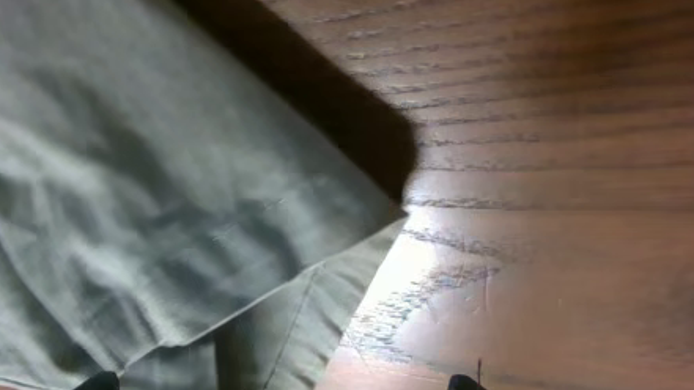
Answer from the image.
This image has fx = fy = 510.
At what distance from the camera does pixel x=476, y=96 appear?
Options: 5.4 inches | 2.9 inches | 1.5 inches | 0.8 inches
5.4 inches
distance from camera to pixel x=460, y=217?
Options: 27.7 inches | 6.0 inches | 12.9 inches | 59.5 inches
6.0 inches
Let me check the distance from pixel x=573, y=195 to pixel x=516, y=85.
1.4 inches
Does pixel x=573, y=195 sit beyond the 10 inches mark from the camera?
Options: Yes | No
No
How far into the scene is pixel x=516, y=85, counting from the camera?
Options: 5.2 inches | 9.3 inches
5.2 inches
So how far away from us is pixel x=466, y=98 in this picture?
Options: 5.4 inches | 7.9 inches
5.4 inches
Work out how far pixel x=452, y=176 is from pixel x=460, y=217.
Options: 1.1 inches | 0.5 inches
0.5 inches
